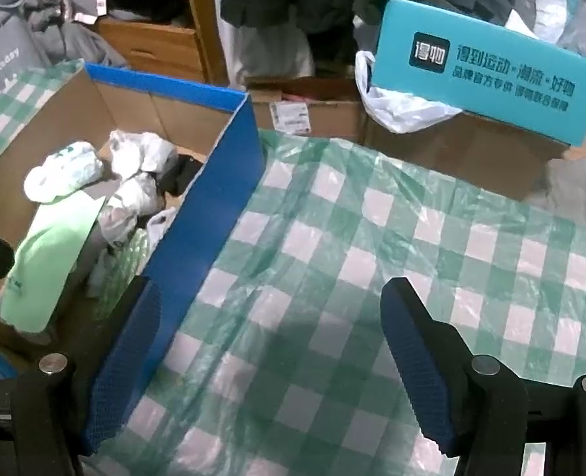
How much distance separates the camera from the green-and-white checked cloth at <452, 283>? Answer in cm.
about 36.4cm
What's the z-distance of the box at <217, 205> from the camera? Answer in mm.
about 344mm
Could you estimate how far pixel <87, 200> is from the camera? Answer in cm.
about 38.2cm
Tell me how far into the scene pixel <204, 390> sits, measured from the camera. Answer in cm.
about 31.2cm
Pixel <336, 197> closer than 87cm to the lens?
yep
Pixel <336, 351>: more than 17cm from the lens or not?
yep
